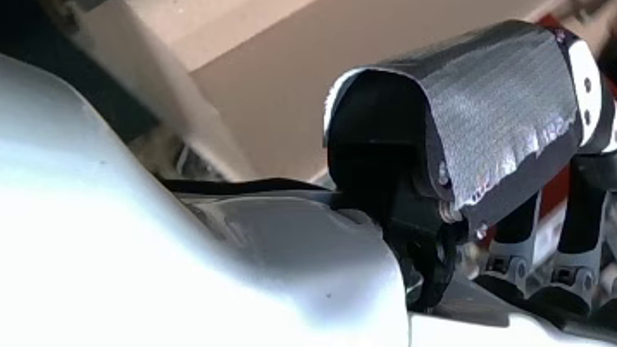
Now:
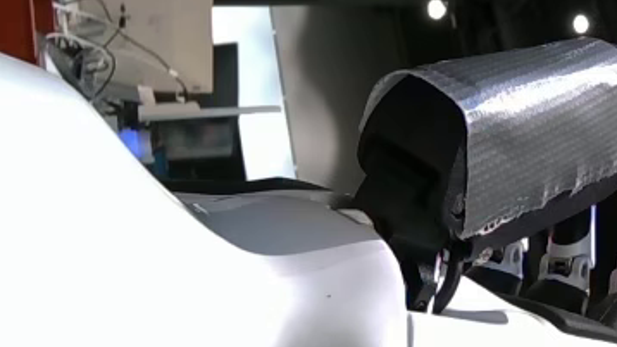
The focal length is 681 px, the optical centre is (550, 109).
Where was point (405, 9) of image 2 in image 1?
hidden
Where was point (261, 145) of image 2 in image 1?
hidden
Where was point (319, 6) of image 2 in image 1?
out of view
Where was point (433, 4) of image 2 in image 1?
hidden
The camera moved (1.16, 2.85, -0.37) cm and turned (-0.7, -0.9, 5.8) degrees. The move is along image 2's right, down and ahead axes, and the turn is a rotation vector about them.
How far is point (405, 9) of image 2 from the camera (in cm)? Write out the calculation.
Same point in image 1: hidden, so can't triangulate
Depth by eye ≈ 548.7 cm
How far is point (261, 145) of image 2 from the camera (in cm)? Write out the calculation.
Same point in image 1: hidden, so can't triangulate
Depth by eye ≈ 484.2 cm
